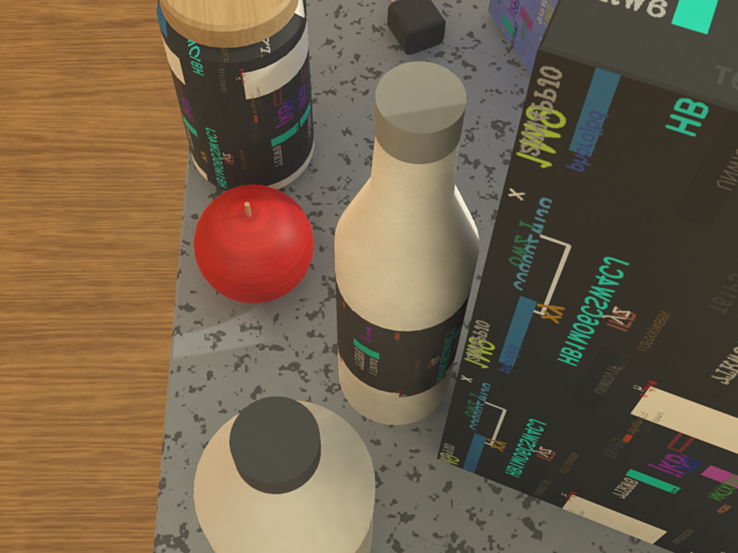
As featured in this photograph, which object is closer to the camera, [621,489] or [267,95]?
[621,489]

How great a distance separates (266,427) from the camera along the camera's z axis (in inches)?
12.53

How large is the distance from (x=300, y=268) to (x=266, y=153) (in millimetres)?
72

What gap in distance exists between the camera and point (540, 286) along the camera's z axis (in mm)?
312

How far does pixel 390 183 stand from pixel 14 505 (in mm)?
1162

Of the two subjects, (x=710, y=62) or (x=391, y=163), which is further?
(x=391, y=163)

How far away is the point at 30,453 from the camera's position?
136.1 centimetres

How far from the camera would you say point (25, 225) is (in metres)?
1.54

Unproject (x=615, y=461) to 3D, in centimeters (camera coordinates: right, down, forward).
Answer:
(10.5, 7.9, 40.7)

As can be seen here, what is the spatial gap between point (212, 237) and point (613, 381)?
9.09 inches

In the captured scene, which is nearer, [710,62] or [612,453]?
[710,62]

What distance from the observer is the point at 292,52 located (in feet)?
1.57

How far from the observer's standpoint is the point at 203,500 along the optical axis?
35.3 cm

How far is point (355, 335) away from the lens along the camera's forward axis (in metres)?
0.42

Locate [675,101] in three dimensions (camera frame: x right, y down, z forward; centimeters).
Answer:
(7.1, -4.0, 22.0)

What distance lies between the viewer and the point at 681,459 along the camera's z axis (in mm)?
379

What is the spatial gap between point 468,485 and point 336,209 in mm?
180
